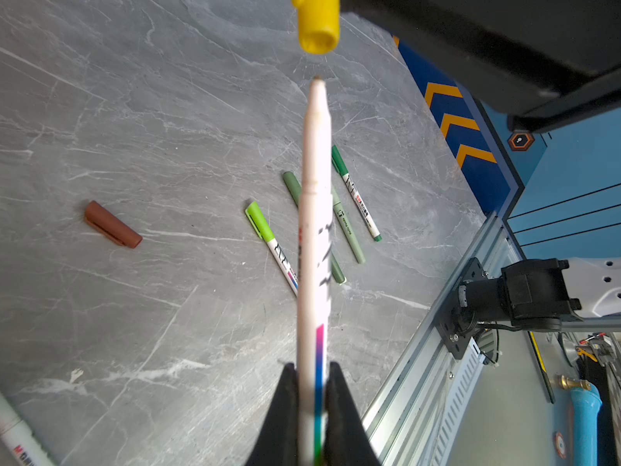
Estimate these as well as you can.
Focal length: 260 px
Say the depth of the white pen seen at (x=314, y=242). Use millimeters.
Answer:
78 mm.
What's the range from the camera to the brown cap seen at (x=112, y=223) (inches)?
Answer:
7.8 in.
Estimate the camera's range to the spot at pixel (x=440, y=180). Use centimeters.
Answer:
53.4 cm.
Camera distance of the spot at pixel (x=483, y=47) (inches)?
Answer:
2.7 in.
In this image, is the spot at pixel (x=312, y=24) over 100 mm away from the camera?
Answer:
No.
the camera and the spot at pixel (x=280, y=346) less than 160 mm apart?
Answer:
No.
